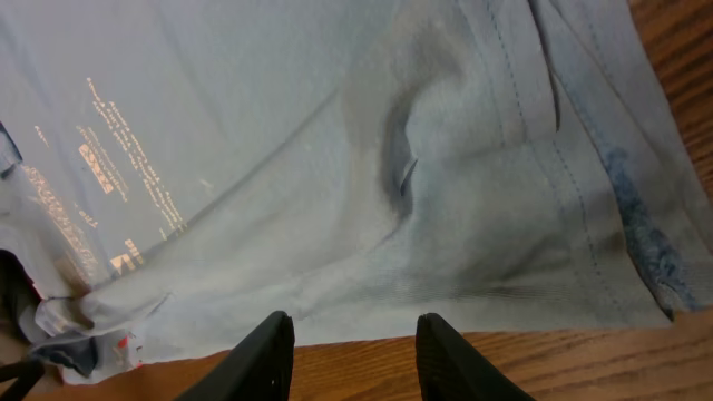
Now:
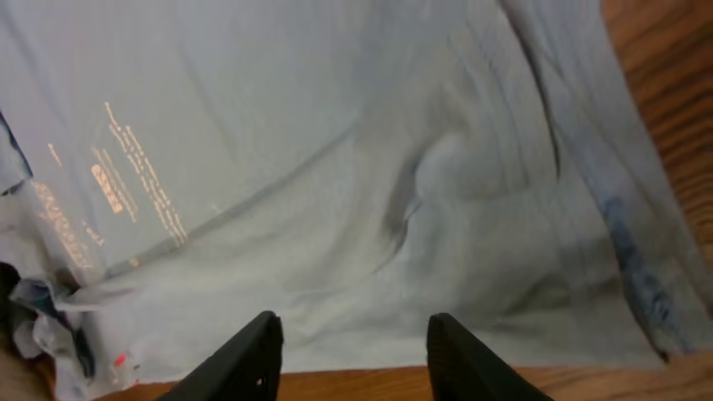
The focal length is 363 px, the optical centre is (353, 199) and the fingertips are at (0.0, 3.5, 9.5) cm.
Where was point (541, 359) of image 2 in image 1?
[540, 323]
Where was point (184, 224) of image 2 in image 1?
[175, 202]
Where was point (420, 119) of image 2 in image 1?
[408, 61]
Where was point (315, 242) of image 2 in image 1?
[316, 217]
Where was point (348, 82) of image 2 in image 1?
[332, 34]
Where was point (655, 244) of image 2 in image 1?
[661, 196]
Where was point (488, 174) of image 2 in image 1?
[483, 126]
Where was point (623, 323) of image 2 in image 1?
[626, 282]
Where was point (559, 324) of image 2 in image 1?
[559, 286]
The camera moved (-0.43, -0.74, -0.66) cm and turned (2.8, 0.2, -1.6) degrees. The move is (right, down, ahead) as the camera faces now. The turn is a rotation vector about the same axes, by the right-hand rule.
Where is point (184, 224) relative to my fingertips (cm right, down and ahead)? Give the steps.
In image 1: (175, 202)
Lens distortion: small
With the camera's turn undone = (175, 202) rotated by (-2.8, -0.2, 1.6) degrees = (173, 215)
Shift in x = 173 - 184 = -11 px
Pixels from centre = 173 - 353 = -180 px
Depth = (focal length × move right - pixels from centre × move ahead) / shift = (363 × (-0.43) - (-180) × (-0.66)) / (-11) = (-156.09 - 118.8) / (-11) = -274.89 / (-11) = 25.0 cm
Right of the camera = (x - centre x) × depth / focal length = (184 - 353) × 25.0 / 363 = -11.6 cm
Down from the camera = (y - centre y) × depth / focal length = (224 - 199) × 25.0 / 363 = 1.7 cm
Offset = (right, down, depth) - fingertips = (-11.6, 1.7, 25.0) - (0.0, 3.5, 9.5) = (-11.6, -1.8, 15.5) cm
If I closed now, would that point be between the fingertips? no
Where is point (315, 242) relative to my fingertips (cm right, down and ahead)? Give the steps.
In image 1: (316, 217)
Lens distortion: small
With the camera's turn undone = (316, 217) rotated by (-2.8, -0.2, 1.6) degrees = (314, 234)
Shift in y = 234 - 242 = -8 px, too small to triangulate
Depth by eye ≈ 18.9 cm
Right of the camera = (x - centre x) × depth / focal length = (315 - 353) × 18.9 / 363 = -2.0 cm
Down from the camera = (y - centre y) × depth / focal length = (242 - 199) × 18.9 / 363 = 2.2 cm
Offset = (right, down, depth) - fingertips = (-2.0, 2.2, 18.9) - (0.0, 3.5, 9.5) = (-2.0, -1.3, 9.4) cm
If I closed now, would that point be between the fingertips? no
